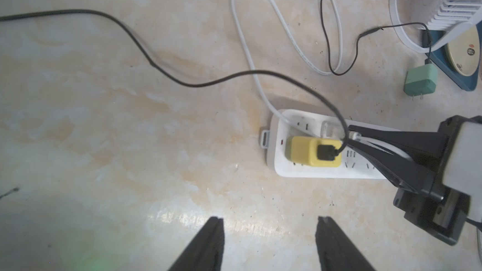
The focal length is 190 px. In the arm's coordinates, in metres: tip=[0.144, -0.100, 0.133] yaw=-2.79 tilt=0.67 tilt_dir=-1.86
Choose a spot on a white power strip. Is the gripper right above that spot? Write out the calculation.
White power strip: at (355, 167)
Going straight down, the gripper lands at: (215, 166)
Gap right in the image: about 0.178 m
Gap up in the image: about -0.010 m
Image right, in the arm's axes = (cos(yaw), sin(yaw)) = (cos(-2.79), sin(-2.79)) = (-0.939, -0.344)
Image up, in the arm's axes = (-sin(yaw), cos(yaw)) = (0.344, -0.939)
Move = gap right * image right + gap up * image up = 0.178 * (-0.939, -0.344) + (-0.010) * (0.344, -0.939) = (-0.171, -0.052) m
Goal = tip + move = (0.144, -0.100) + (-0.171, -0.052) = (-0.027, -0.152) m
Length of the move = sqrt((-0.171)^2 + (-0.052)^2) = 0.179 m
Lined up (within 0.02 m)? 0.179 >= 0.02, so no
